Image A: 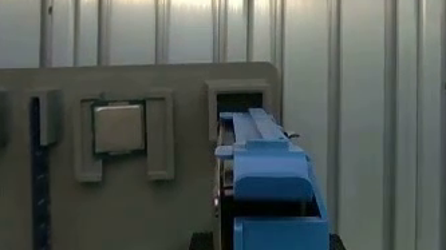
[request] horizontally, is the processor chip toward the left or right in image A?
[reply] left
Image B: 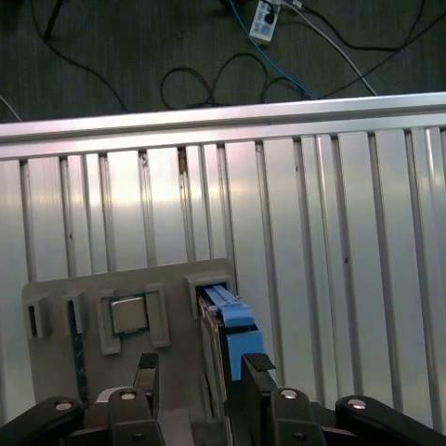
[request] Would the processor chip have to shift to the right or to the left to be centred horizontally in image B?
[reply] right
